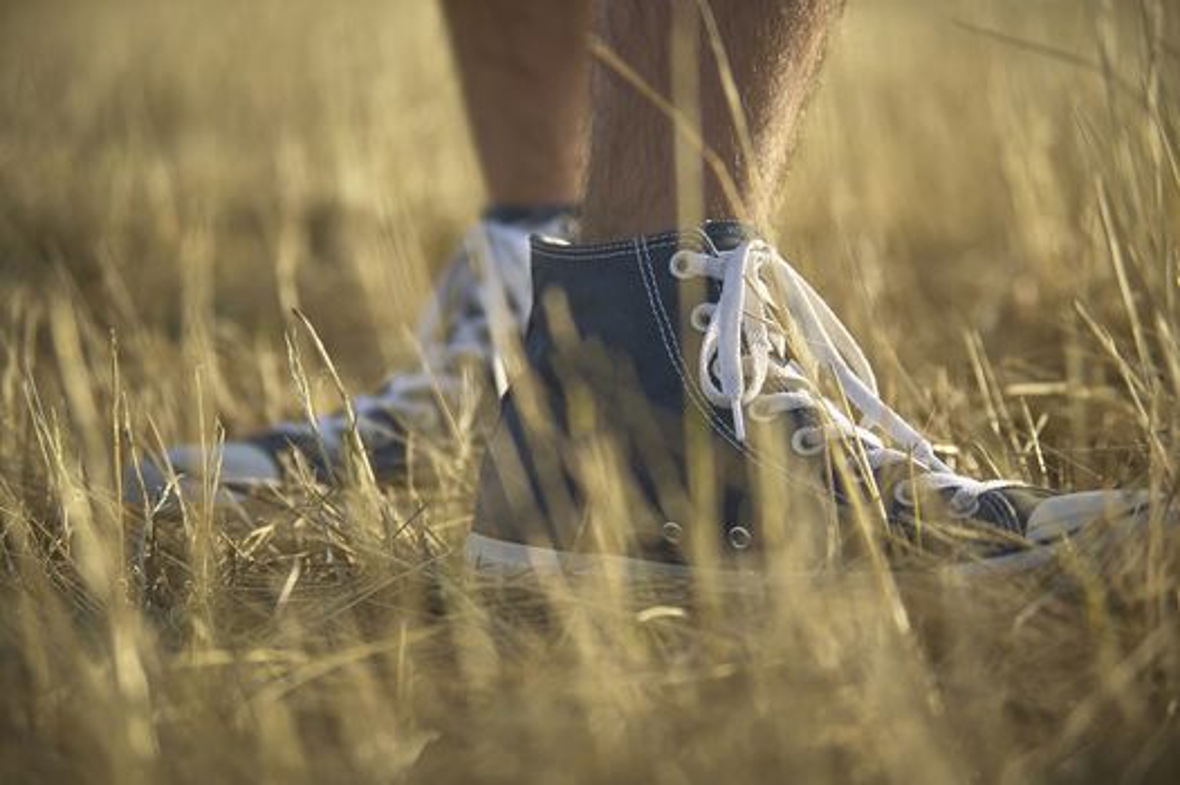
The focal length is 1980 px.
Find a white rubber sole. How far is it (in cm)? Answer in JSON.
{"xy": [642, 568], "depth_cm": 83.0}
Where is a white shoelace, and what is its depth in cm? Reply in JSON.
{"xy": [826, 344], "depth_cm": 85.4}
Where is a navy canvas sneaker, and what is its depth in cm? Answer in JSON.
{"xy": [723, 425], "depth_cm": 83.1}
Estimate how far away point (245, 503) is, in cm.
102.5
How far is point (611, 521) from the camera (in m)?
0.82
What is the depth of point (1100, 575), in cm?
76.7
